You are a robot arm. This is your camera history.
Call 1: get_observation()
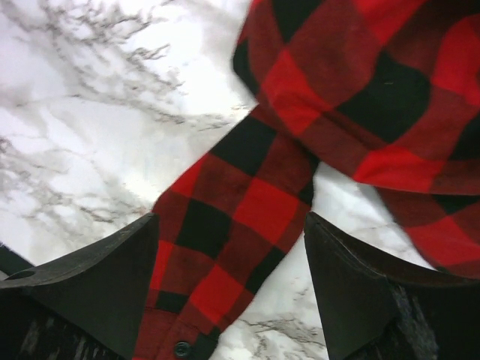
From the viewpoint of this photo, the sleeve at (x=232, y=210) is 220 mm away.
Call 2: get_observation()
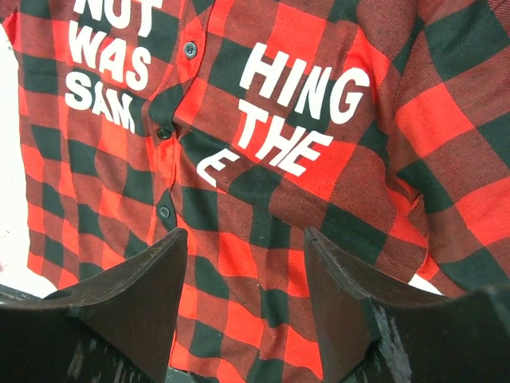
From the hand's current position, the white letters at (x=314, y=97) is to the right.
